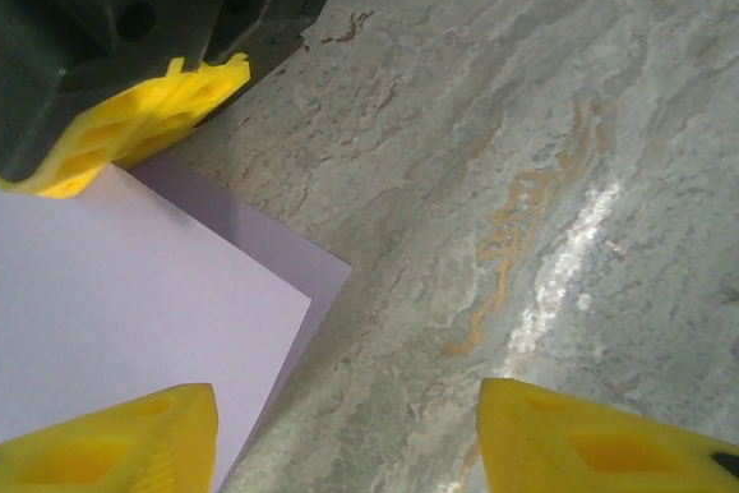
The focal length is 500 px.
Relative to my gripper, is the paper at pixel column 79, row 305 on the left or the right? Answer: left
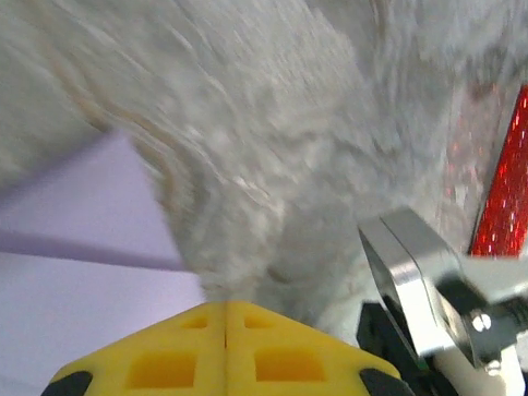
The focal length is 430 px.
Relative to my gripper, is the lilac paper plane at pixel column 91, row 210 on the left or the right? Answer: left
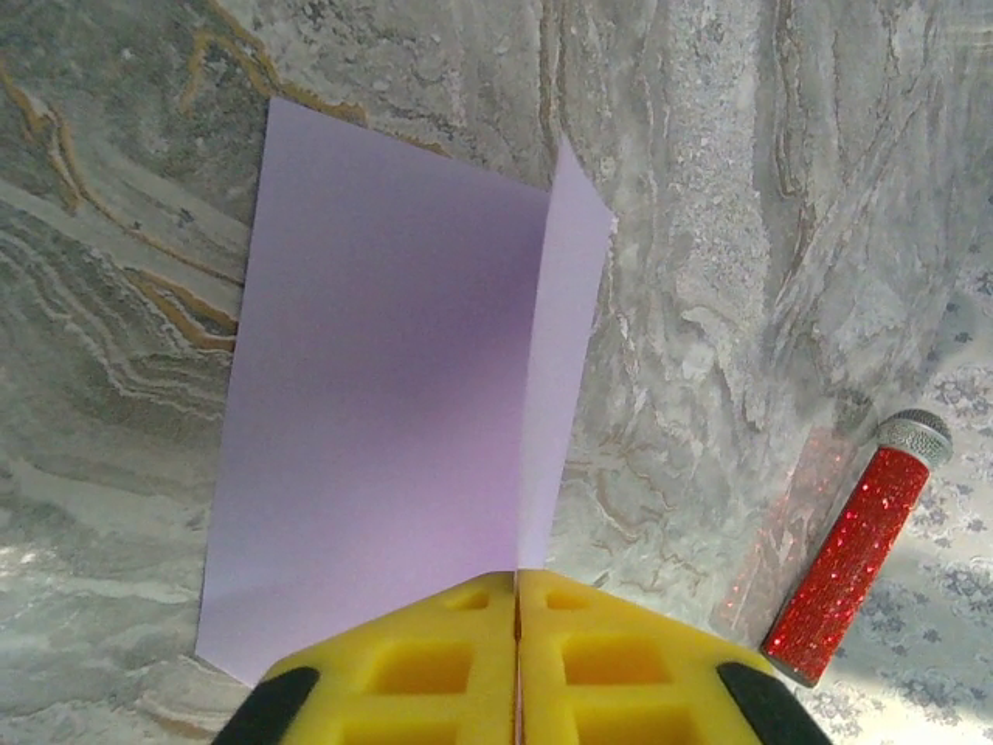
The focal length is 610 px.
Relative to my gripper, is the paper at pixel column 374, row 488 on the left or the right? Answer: left
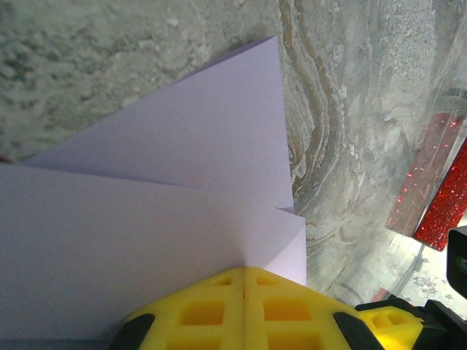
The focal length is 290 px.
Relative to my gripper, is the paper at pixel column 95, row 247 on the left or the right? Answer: left
